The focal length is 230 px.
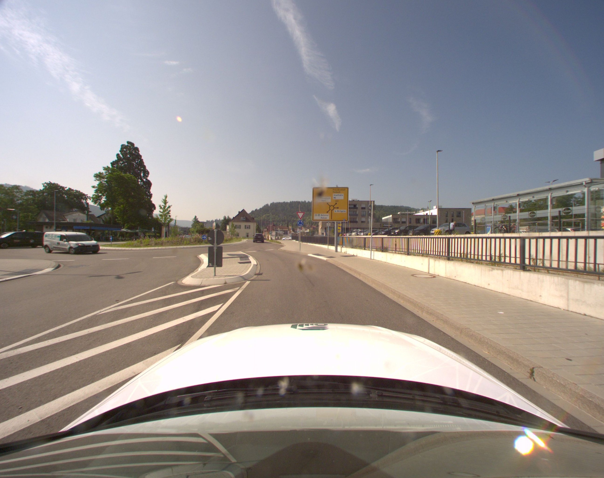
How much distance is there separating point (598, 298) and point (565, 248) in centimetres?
1125

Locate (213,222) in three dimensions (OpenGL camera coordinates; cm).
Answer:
(-705, 117, -1717)

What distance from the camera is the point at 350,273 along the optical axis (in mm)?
8944

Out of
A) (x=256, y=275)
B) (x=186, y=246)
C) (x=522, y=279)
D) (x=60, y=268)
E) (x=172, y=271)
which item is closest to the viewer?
(x=522, y=279)

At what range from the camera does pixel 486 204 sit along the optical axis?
57.8 feet

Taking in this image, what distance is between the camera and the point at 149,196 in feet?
226

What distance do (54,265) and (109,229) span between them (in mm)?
46193

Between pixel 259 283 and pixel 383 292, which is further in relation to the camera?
pixel 259 283

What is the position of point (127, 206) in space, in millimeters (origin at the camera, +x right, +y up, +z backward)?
(-44683, 7651, -56344)

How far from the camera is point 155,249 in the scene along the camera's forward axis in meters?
22.7

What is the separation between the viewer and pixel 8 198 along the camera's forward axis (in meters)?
76.7

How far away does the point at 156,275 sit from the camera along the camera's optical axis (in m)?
9.45

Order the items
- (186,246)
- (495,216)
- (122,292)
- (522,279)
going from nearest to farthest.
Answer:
(522,279)
(122,292)
(495,216)
(186,246)

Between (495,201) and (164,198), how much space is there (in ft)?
122

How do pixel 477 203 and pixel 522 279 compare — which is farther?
pixel 477 203

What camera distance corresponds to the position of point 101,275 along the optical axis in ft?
31.2

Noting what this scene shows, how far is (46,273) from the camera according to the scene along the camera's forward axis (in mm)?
10101

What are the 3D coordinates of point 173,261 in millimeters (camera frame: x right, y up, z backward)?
(-8344, -1470, -14202)

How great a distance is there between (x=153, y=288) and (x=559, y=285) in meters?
9.81

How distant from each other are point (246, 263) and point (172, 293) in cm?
532

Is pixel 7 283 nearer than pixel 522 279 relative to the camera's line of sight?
No

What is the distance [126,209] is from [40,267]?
55703mm

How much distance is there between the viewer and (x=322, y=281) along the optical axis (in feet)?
24.6
